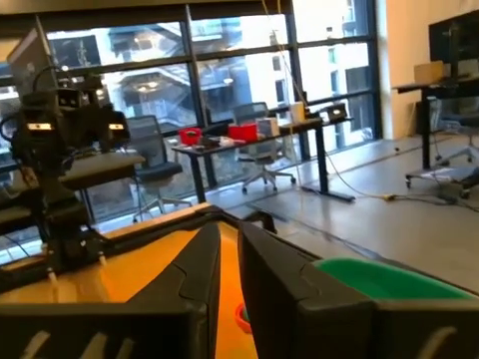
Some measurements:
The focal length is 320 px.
Query: How far away from the viewer does the teal basket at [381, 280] sit?
Result: 0.350 m
Query: What's the left-right separation from the fingertips to the teal basket?
Result: right: 0.187 m
Query: how much up/down does the arm need to go, in the end effector's frame, to face the teal basket straight on
Result: down: 0.171 m
